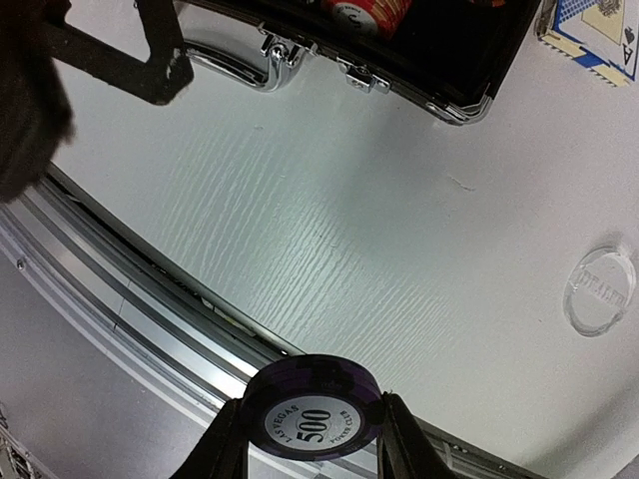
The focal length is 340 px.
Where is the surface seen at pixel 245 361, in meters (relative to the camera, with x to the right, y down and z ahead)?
(-0.047, 0.084, 0.225)

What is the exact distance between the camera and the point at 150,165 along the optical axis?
8.38 inches

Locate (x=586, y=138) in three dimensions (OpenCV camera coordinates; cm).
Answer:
(17.1, -6.3, 16.0)

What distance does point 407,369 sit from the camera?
0.218 metres

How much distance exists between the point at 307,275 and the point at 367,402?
135 millimetres

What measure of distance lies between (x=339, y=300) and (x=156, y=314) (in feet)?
0.438

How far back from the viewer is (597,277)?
175mm

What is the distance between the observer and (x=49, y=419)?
0.312 meters

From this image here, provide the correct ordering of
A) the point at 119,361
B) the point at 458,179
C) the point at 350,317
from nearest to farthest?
the point at 458,179
the point at 350,317
the point at 119,361

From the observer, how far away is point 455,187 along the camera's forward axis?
184 mm

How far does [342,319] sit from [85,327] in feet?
0.722

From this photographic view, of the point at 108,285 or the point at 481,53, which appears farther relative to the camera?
the point at 108,285

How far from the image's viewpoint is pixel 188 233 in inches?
8.66

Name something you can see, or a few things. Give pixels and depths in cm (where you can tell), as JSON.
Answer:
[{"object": "aluminium rail", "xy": [150, 299], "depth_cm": 22.9}, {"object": "blue-backed card deck", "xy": [599, 25]}, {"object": "clear round disc", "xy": [599, 289]}]

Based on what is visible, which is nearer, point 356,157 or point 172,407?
point 356,157

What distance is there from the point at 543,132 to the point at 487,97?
6.3 centimetres

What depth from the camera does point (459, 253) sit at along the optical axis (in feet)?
0.634

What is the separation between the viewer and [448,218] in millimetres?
189
